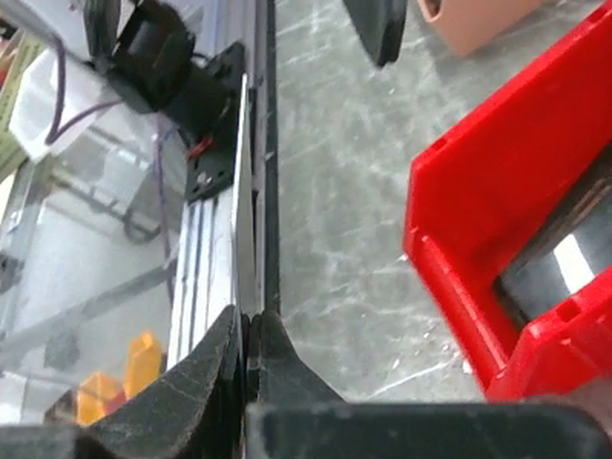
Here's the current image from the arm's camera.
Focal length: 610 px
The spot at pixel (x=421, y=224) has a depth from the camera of 13.1 in.
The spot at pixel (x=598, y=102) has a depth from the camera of 12.0 in.
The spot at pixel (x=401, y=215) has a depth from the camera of 16.1 in.
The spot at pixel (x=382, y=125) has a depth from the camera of 18.3 in.
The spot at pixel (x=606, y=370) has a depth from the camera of 10.2 in.
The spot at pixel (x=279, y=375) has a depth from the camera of 3.8 in.
